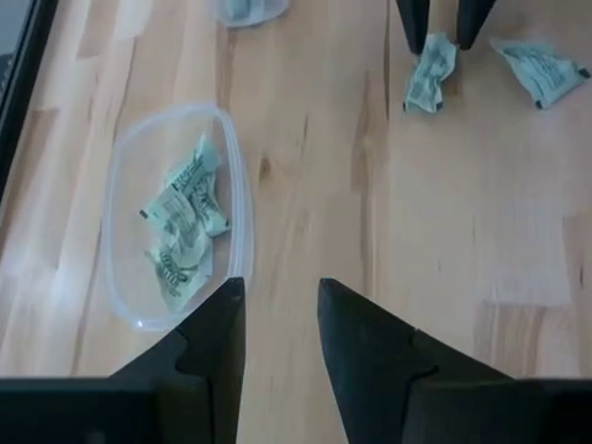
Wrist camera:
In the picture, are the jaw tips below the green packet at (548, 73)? Yes.
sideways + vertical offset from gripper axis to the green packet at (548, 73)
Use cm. Go 15.7 cm right and 6.0 cm up.
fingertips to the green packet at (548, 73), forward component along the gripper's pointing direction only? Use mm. 139 mm ahead.
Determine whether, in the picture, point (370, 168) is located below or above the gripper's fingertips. Point (370, 168) appears above the gripper's fingertips in the picture.
